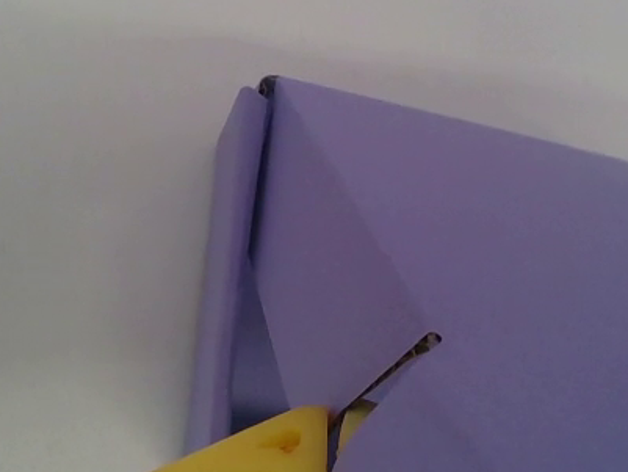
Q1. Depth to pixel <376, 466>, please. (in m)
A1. roughly 0.07 m

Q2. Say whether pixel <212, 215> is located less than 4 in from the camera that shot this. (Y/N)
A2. N

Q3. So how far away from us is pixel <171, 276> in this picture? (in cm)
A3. roughly 18 cm

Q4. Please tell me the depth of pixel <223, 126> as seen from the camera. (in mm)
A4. roughly 188 mm

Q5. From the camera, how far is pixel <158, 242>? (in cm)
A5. roughly 18 cm

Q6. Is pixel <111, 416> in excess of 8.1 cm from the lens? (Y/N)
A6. Y

